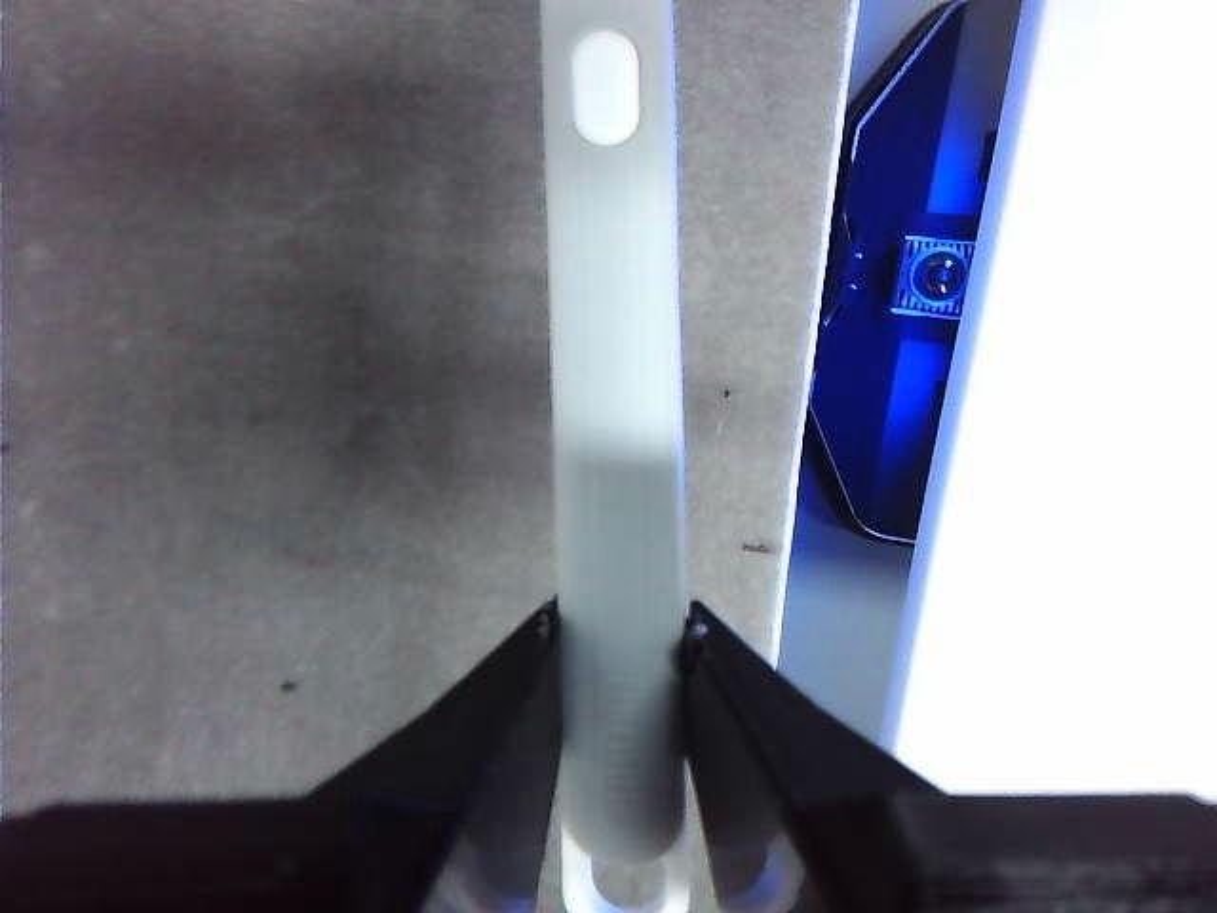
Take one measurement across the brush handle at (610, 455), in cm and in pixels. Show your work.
Physical size ≈ 1.7 cm
Edge pixels: (554, 457), (683, 454)
Size in pixels = √((683 − 554)² + (457 − 454)²) = 129 px
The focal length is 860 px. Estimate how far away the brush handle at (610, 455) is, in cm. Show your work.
Depth = focal length × physical size ÷ size in pixels = 860 × 1.7 ÷ 129 = 11.3 cm
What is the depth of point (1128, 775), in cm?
25.4
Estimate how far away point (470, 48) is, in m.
0.25
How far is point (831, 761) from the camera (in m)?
0.09
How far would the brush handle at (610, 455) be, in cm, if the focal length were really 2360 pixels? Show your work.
Depth = focal length × physical size ÷ size in pixels = 2360 × 1.7 ÷ 129 = 31.1 cm
